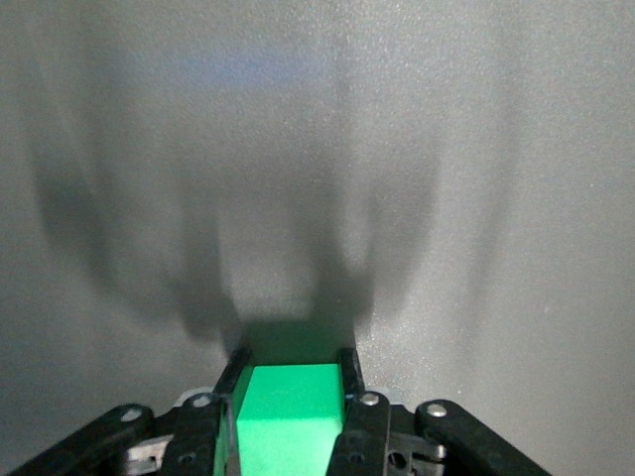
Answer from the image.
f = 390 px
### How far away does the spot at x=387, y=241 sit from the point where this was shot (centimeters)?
14 cm.

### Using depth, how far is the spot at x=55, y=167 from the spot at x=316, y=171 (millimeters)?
89 mm.

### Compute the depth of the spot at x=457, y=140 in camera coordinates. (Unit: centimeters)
13 cm.

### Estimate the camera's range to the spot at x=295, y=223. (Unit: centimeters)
14 cm.

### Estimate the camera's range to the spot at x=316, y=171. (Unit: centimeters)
13 cm.

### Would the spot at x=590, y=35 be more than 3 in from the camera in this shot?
Yes.

